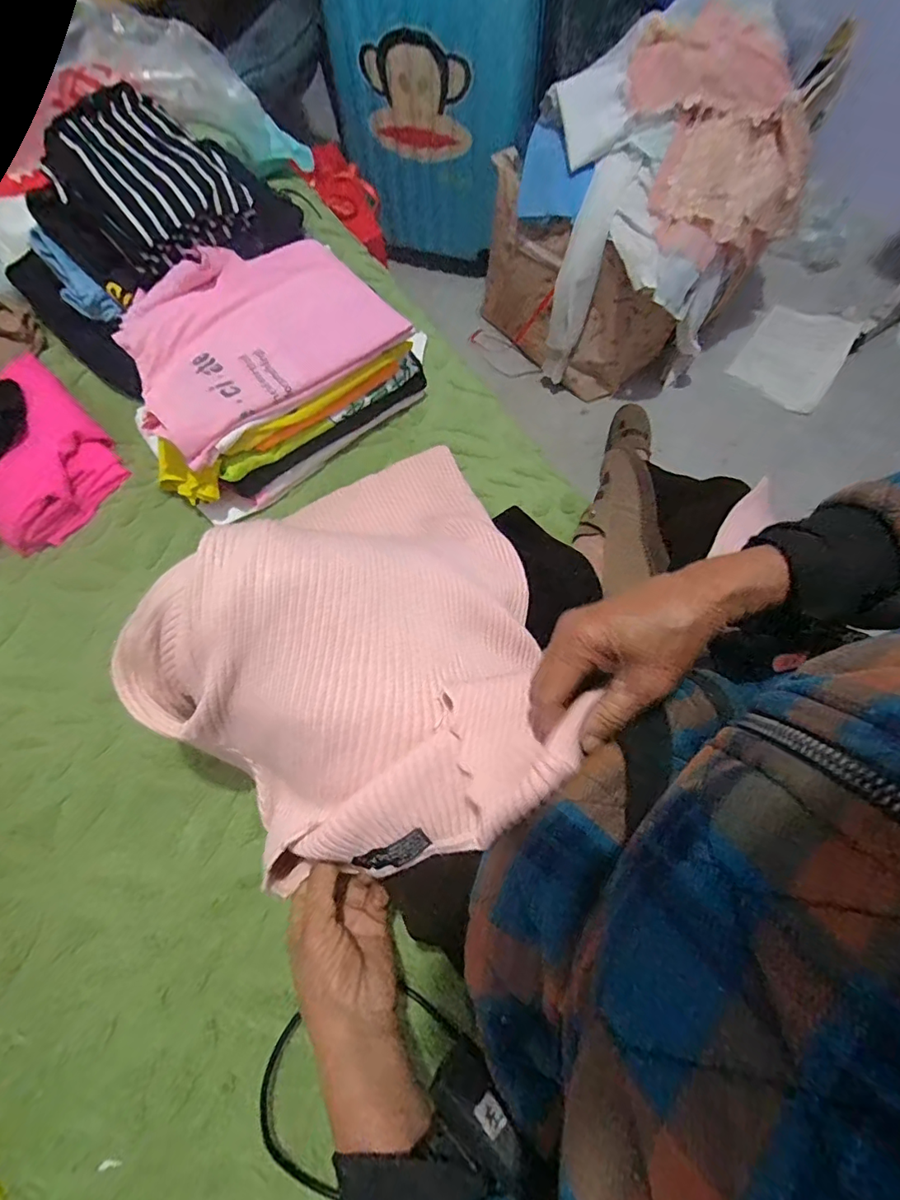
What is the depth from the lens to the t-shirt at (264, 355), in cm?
52.0
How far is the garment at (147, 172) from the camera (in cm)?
54.5
